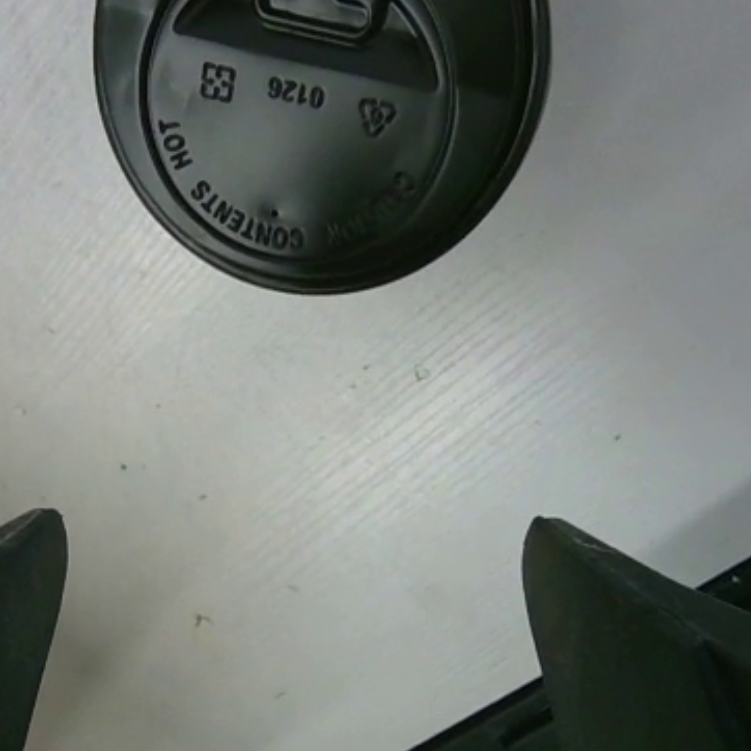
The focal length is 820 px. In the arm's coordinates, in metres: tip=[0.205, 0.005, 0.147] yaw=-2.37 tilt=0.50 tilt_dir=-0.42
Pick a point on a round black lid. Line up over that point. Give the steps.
Round black lid: pixel (322, 98)
Spot straight below the gripper: (382, 313)
Error right in the picture ≈ -0.002 m
Error up in the picture ≈ 0.073 m
Picture right, in the arm's axes = (cos(yaw), sin(yaw)) = (cos(-2.37), sin(-2.37)) = (-0.717, -0.697)
Picture up, in the arm's axes = (-sin(yaw), cos(yaw)) = (0.697, -0.717)
Move = error right * picture right + error up * picture up = -0.002 * (-0.717, -0.697) + 0.073 * (0.697, -0.717) = (0.052, -0.051) m
New position = tip + move = (0.205, 0.005) + (0.052, -0.051) = (0.257, -0.046) m
Distance to move = sqrt(0.052^2 + (-0.051)^2) = 0.073 m
Lined up before moving (within 0.02 m)? 0.073 >= 0.02, so no
